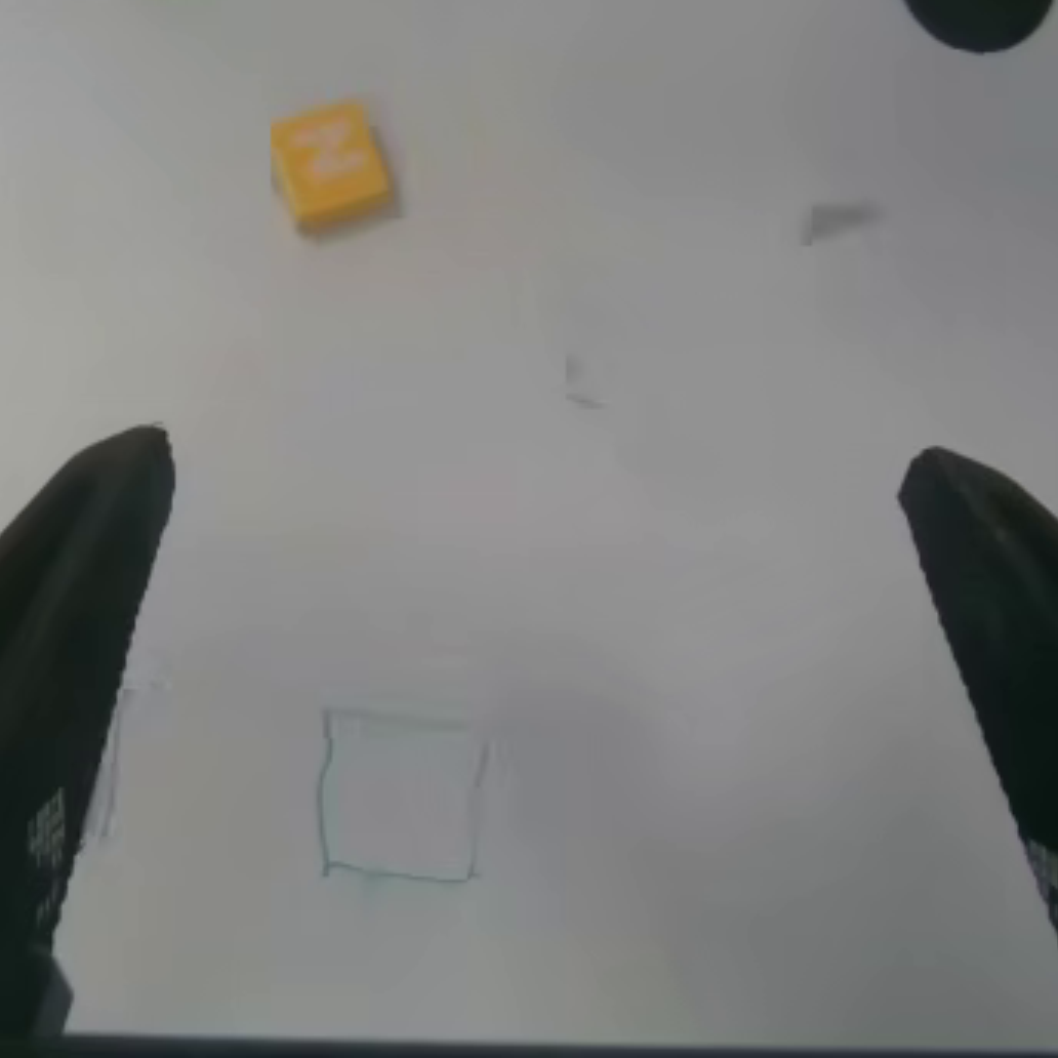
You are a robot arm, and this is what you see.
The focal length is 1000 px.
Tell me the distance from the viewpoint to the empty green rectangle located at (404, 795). 30.7cm
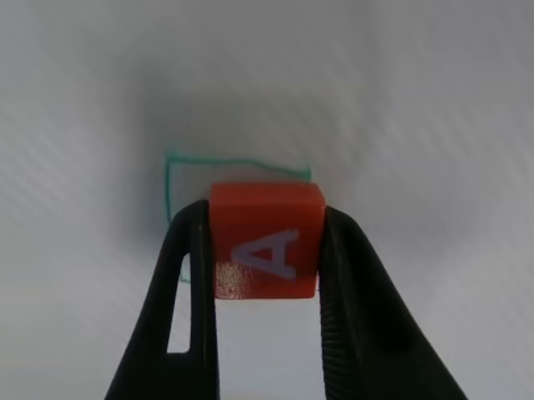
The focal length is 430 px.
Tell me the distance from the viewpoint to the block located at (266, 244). 10.9cm
